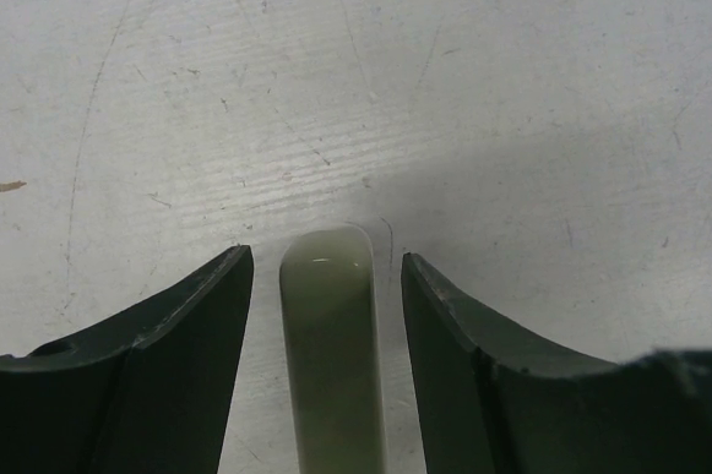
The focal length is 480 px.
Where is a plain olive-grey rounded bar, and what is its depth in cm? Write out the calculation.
Pixel: (332, 361)
Opposite edges: (287, 363), (378, 358)
Size in pixels = √((378 - 287)² + (363 - 358)²) = 91 px
Actual size ≈ 2.6 cm
Depth = focal length · actual size / size in pixels = 480 · 2.6 / 91 = 13.7 cm
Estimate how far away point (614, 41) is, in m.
0.179
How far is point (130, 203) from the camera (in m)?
0.194
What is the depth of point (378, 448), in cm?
14.3
